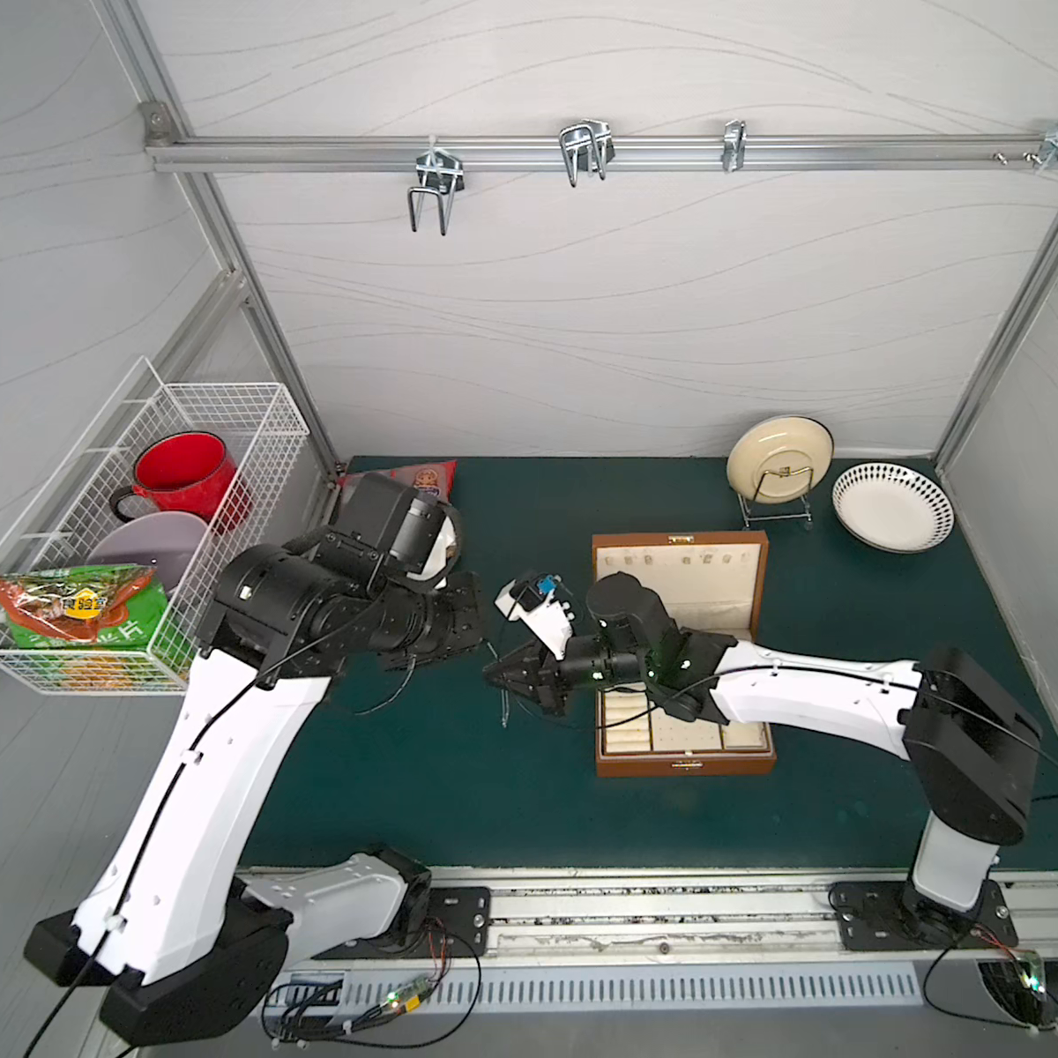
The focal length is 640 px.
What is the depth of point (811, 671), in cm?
55.2
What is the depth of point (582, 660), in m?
0.68
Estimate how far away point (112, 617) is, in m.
0.54
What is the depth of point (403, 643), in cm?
49.0
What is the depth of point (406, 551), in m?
0.47
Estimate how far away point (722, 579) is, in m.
0.89
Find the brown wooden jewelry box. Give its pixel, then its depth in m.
(726, 577), 0.889 m
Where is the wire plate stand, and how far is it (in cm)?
(781, 495), 108.4 cm
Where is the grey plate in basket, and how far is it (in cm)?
(161, 547), 63.2 cm
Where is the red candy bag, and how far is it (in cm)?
(436, 479), 114.2 cm
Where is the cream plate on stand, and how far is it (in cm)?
(783, 459), 103.2 cm
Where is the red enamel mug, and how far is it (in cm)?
(193, 471), 66.4 cm
